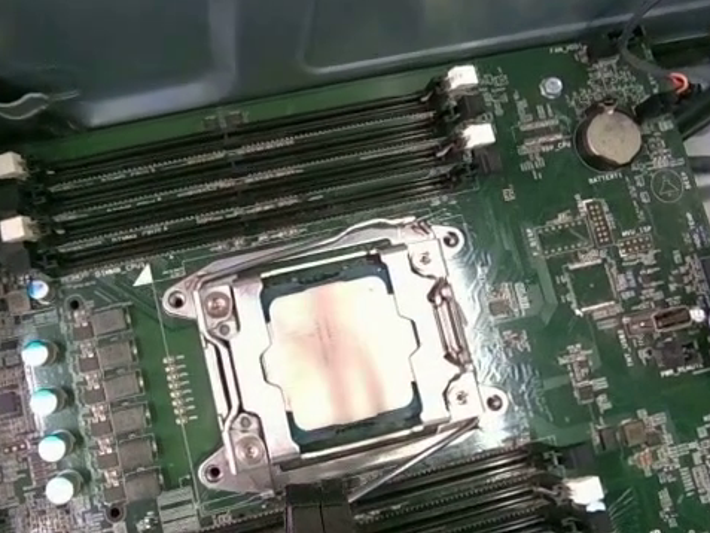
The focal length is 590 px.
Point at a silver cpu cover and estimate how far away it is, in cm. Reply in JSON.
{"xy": [314, 352], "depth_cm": 18.5}
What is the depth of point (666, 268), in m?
0.206
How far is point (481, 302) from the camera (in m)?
0.199
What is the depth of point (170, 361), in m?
0.189
